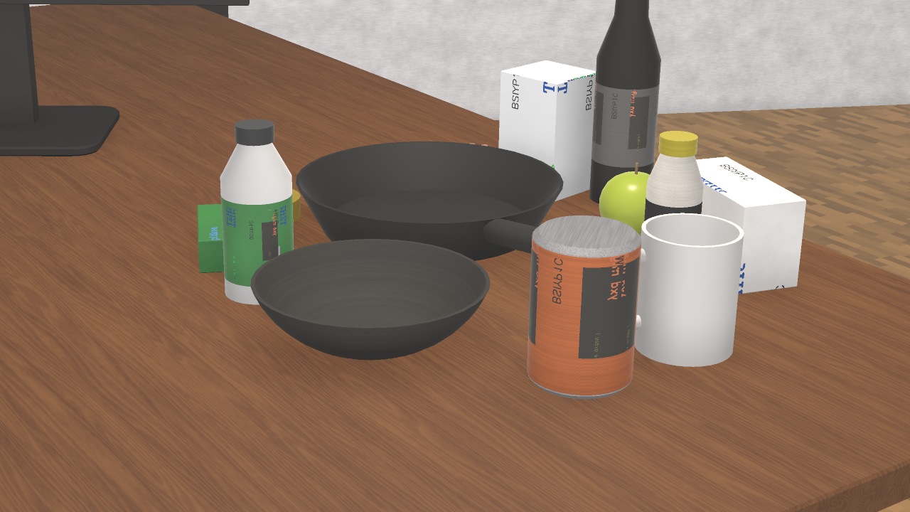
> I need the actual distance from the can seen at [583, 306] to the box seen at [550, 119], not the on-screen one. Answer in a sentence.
A string stretched from the can seen at [583, 306] to the box seen at [550, 119] would measure 42.6 centimeters.
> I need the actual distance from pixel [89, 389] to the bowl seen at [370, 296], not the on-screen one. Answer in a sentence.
A string stretched from pixel [89, 389] to the bowl seen at [370, 296] would measure 23.7 centimeters.
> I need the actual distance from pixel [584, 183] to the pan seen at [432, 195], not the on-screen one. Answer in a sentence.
A string stretched from pixel [584, 183] to the pan seen at [432, 195] would measure 15.2 centimeters.
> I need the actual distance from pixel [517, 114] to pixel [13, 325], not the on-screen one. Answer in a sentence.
A string stretched from pixel [517, 114] to pixel [13, 325] would measure 52.4 centimeters.
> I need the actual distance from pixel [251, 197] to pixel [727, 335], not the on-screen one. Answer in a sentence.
A string stretched from pixel [251, 197] to pixel [727, 335] would measure 37.1 centimeters.
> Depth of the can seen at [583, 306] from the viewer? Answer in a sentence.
The camera sees the can seen at [583, 306] at a depth of 94.8 centimeters.
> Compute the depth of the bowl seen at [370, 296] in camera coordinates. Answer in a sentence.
The bowl seen at [370, 296] sits 111.6 centimeters from the camera.
